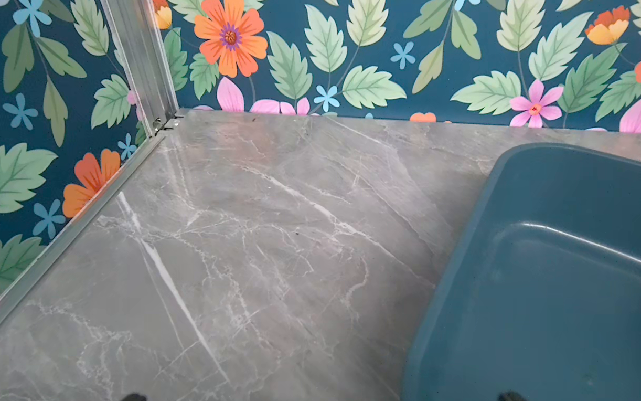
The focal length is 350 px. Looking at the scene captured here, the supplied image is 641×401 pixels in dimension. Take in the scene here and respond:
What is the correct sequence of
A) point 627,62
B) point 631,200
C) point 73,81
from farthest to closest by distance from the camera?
1. point 627,62
2. point 73,81
3. point 631,200

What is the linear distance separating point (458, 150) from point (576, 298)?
18.4 cm

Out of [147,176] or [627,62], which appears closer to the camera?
[147,176]

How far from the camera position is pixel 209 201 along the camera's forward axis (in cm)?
31.6

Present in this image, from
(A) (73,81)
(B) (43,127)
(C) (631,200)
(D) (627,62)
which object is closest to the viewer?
(C) (631,200)

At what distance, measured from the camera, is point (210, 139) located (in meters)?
0.40

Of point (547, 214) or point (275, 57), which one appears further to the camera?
point (275, 57)

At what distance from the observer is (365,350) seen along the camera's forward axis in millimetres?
204

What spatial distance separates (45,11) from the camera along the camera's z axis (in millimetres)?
323

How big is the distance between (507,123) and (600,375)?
31.9 centimetres

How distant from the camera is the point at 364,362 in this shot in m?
0.20

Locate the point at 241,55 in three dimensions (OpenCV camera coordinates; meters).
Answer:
(-0.098, -0.167, 0.443)

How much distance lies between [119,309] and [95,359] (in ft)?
0.10

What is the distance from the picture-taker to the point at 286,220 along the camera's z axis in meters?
0.29

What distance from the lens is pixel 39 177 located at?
1.065 feet

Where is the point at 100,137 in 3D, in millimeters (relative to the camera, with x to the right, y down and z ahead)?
(-237, -63, 387)

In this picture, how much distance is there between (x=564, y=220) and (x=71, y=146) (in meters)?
0.44

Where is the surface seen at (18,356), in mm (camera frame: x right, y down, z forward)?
(-179, 87, 209)

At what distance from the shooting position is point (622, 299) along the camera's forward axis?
0.725 ft

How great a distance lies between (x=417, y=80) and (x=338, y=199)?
0.20 m

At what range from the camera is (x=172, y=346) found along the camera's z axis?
0.21 m

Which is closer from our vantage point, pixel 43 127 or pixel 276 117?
pixel 43 127

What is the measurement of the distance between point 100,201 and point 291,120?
215 millimetres
